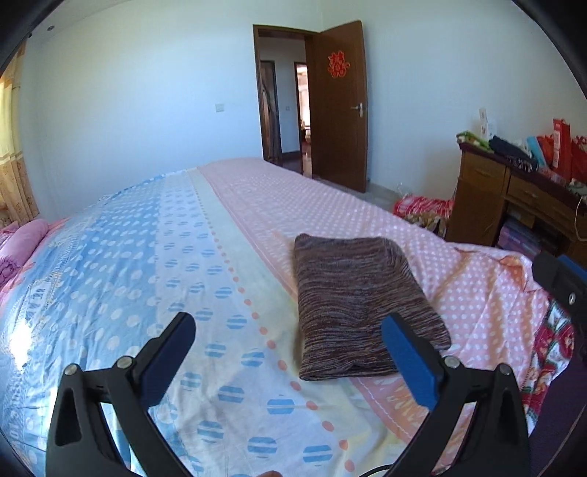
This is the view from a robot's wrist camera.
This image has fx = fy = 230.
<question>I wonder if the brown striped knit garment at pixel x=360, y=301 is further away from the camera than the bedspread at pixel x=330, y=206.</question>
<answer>No.</answer>
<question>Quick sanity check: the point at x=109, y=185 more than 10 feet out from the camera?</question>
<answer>No.</answer>
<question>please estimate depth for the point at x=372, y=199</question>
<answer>Along the camera's viewing axis, the point at x=372, y=199 is 7.0 feet out.</answer>
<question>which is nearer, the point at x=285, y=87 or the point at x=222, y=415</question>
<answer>Checking the point at x=285, y=87 against the point at x=222, y=415, the one with less depth is the point at x=222, y=415.</answer>
